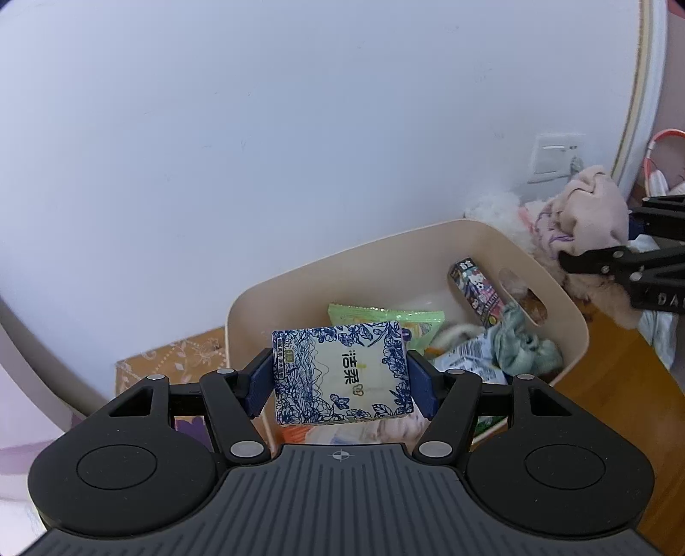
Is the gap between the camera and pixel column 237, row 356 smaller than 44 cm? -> yes
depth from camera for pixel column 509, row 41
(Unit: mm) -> approx. 274 mm
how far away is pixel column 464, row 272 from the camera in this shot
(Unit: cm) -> approx. 34.2 cm
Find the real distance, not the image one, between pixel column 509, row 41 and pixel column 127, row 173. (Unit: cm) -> approx. 46.1 cm
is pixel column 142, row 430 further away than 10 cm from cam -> no
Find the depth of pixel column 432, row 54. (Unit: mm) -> approx. 260 mm
